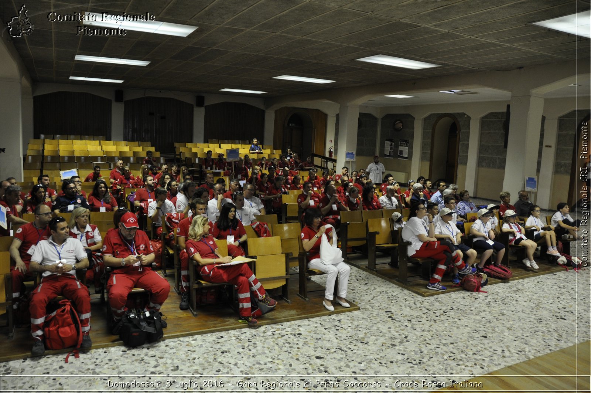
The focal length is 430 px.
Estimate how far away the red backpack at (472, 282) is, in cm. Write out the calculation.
Endpoints: (460, 282), (487, 282)
True size ≈ 37.8 cm
Apparent size = 487 - 460 = 27 px
Depth = focal length * true size / apparent size = 430 * 37.8 / 27 = 602.0 cm
